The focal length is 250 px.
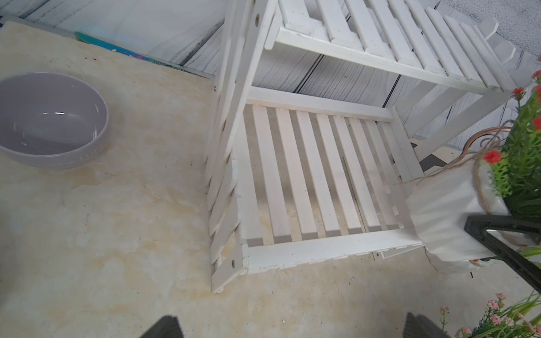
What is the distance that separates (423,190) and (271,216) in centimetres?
15.6

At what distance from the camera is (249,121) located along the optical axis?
12.07 inches

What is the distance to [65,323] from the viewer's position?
0.865 feet

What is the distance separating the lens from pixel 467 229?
19.0 cm

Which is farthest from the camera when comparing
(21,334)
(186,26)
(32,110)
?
(186,26)

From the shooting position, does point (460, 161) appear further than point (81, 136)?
No

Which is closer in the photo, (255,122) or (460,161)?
(460,161)

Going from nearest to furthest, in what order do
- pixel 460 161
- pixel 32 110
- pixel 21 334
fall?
pixel 460 161, pixel 21 334, pixel 32 110

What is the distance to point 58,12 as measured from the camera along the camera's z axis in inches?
16.36

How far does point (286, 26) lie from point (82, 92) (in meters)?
0.307

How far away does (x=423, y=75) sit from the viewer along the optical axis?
0.205 m

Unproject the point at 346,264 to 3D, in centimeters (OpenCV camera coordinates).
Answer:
(12.9, 15.2, 40.0)

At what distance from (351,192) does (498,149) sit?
152 mm

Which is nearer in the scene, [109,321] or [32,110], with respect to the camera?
[109,321]

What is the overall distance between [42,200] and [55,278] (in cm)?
9.0

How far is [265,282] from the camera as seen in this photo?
345 millimetres

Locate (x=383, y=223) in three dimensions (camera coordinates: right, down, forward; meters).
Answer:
(0.147, 0.066, 0.306)

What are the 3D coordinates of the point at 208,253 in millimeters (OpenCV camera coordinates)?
(-84, 111, 341)

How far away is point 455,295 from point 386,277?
168 mm

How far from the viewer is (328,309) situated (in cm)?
35.6

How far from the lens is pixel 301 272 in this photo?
14.53 inches

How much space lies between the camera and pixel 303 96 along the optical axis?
0.345 metres

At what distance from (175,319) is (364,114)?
35.9 cm
